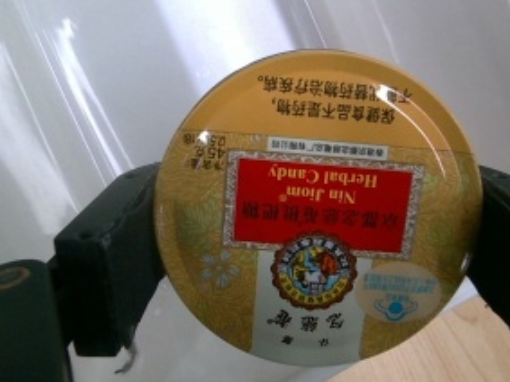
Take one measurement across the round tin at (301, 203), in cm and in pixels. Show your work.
Physical span ≈ 6.7 cm
Opposite edges: (161, 169), (471, 246)
Span in pixels = √((471 − 161)² + (246 − 169)²) = 319 px
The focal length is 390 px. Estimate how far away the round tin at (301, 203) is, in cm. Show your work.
Depth = focal length × physical span / span in pixels = 390 × 6.7 / 319 = 8.2 cm
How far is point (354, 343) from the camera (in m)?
0.086
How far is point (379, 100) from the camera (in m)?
0.077
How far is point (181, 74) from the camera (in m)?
0.224
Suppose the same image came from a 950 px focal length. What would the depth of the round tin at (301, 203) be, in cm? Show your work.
Depth = focal length × physical span / span in pixels = 950 × 6.7 / 319 = 20.0 cm
